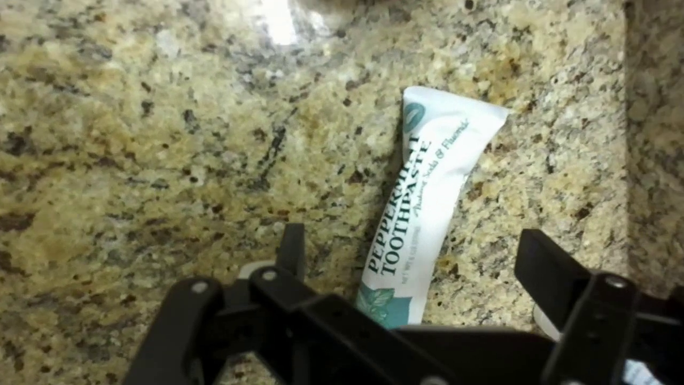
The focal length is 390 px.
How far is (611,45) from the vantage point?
0.226 metres

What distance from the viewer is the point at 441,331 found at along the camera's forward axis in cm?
9.6

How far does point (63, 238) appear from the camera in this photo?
0.188 meters

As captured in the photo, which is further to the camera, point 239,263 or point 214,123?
point 239,263

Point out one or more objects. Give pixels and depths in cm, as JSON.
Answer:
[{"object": "white toothpaste tube", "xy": [427, 193], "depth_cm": 19.6}]

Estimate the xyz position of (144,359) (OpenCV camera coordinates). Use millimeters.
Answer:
(-41, 34, 81)

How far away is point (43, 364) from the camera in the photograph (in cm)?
20.4

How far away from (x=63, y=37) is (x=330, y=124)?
0.395 ft

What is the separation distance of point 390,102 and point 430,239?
0.243 feet

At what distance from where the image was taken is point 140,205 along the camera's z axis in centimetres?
19.2

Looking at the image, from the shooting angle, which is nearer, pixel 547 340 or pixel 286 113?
pixel 547 340

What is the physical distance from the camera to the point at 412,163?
0.192 metres

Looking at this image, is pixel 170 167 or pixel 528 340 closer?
pixel 528 340

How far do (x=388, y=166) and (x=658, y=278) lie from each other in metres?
0.207

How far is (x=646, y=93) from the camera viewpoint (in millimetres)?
226

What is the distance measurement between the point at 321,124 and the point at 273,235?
65 mm

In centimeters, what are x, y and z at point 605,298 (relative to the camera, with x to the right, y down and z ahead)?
(6.9, 2.7, 10.3)

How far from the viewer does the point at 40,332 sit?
0.653 feet
